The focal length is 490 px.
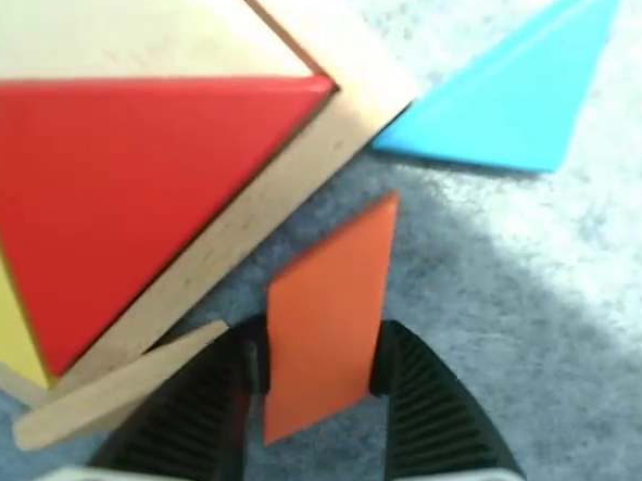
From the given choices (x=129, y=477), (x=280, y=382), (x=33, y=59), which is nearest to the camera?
(x=129, y=477)

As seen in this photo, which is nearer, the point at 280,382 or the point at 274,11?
the point at 274,11

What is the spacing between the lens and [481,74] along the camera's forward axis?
0.08 meters

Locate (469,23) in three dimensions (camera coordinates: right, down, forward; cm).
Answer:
(2.7, -3.9, 8.7)

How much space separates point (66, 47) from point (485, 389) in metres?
0.12

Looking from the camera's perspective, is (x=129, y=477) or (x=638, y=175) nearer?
(x=129, y=477)

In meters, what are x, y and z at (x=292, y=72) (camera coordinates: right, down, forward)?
(-0.005, -0.031, 0.092)

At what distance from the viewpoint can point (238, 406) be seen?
95mm

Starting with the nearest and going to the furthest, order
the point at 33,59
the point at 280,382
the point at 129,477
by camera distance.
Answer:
1. the point at 129,477
2. the point at 33,59
3. the point at 280,382

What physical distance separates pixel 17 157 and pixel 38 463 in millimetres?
105

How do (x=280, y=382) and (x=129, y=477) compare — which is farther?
(x=280, y=382)

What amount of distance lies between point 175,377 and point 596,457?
0.12 metres

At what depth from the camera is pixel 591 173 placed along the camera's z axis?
9.8cm

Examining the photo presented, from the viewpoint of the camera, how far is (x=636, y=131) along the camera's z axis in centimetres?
9.4

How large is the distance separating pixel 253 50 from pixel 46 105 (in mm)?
39

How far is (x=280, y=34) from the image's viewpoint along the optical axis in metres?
0.09

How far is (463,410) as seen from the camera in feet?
0.29

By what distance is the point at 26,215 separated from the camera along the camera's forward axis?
0.329 feet

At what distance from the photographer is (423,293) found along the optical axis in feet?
0.37

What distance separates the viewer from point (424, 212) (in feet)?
0.34

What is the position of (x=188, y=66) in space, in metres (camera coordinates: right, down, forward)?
(-0.025, -0.032, 0.092)

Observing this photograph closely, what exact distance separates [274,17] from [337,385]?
0.256 feet

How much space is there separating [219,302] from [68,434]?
42mm
